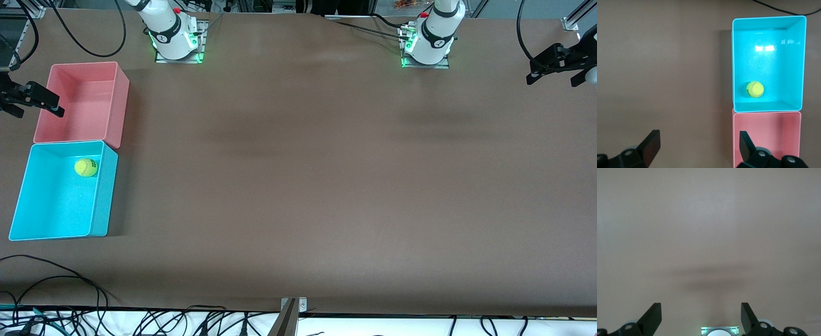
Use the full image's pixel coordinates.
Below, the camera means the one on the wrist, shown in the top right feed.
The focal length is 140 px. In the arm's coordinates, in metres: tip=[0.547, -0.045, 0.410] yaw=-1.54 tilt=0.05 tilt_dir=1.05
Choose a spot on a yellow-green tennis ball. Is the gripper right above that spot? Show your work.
Yellow-green tennis ball: at (754, 89)
Going straight down, the gripper lands at: (710, 89)
Error right in the image ≈ 0.168 m
Error up in the image ≈ 0.008 m
Image right, in the arm's axes = (cos(yaw), sin(yaw)) = (cos(-1.54), sin(-1.54)) = (0.031, -1.000)
Image up, in the arm's axes = (-sin(yaw), cos(yaw)) = (1.000, 0.031)
Move = error right × image right + error up × image up = 0.168 × (0.031, -1.000) + 0.008 × (1.000, 0.031) = (0.013, -0.168) m
New position = tip + move = (0.547, -0.045) + (0.013, -0.168) = (0.560, -0.213) m
Distance to move = √(0.013² + (-0.168)²) = 0.169 m
Lined up (within 0.02 m)? 0.169 ≥ 0.02, so no
